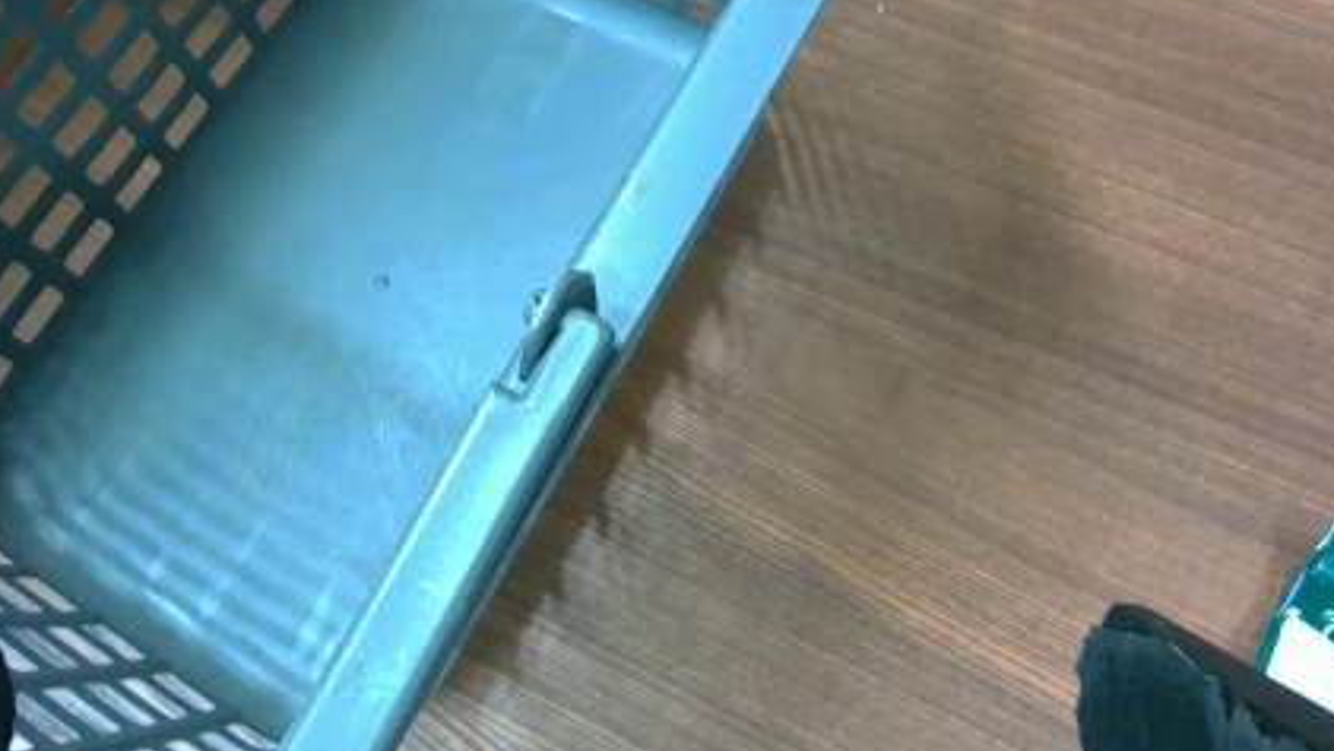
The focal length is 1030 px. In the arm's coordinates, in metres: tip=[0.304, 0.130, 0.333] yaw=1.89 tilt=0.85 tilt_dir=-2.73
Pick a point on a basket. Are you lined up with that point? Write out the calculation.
Basket: at (153, 83)
Going straight down, the gripper lands at: (632, 714)
Gap right in the image ≈ -0.200 m
Gap up in the image ≈ 0.252 m
Image right, in the arm's axes = (cos(yaw), sin(yaw)) = (cos(1.89), sin(1.89)) = (-0.314, 0.949)
Image up, in the arm's axes = (-sin(yaw), cos(yaw)) = (-0.949, -0.314)
Move = gap right · image right + gap up · image up = -0.200 · (-0.314, 0.949) + 0.252 · (-0.949, -0.314) = (-0.176, -0.269) m
Goal = tip + move = (0.304, 0.130) + (-0.176, -0.269) = (0.128, -0.139) m
Length of the move = √((-0.176)² + (-0.269)²) = 0.321 m
Lined up (within 0.02 m)? 0.321 ≥ 0.02, so no
